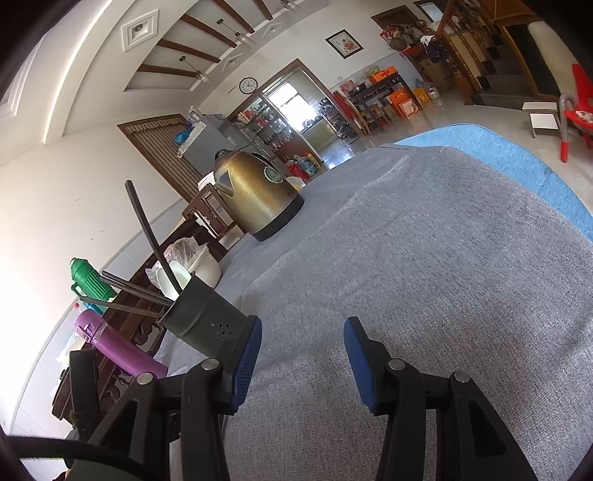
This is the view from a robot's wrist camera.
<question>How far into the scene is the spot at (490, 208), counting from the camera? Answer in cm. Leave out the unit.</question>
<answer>13.8</answer>
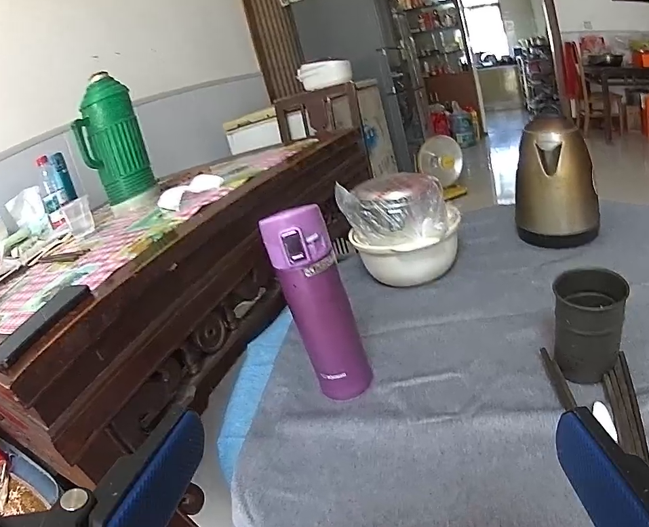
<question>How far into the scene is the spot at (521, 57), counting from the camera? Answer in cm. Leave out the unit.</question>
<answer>410.4</answer>
